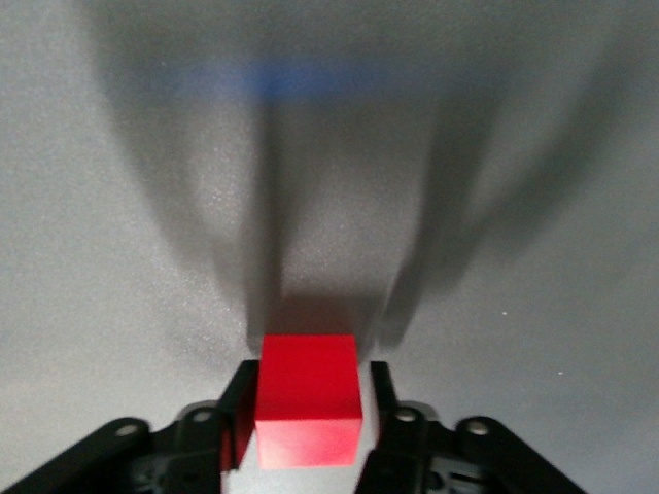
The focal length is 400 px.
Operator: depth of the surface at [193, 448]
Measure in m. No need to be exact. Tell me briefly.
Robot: In camera coordinates, the surface at [193, 448] has a depth of 0.10 meters.
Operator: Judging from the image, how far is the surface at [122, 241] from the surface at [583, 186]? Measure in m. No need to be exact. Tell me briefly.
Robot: Measured point to point, the surface at [122, 241] and the surface at [583, 186] are 0.14 meters apart.
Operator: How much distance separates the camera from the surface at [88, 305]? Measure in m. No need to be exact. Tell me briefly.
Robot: The camera is separated from the surface at [88, 305] by 0.14 meters.
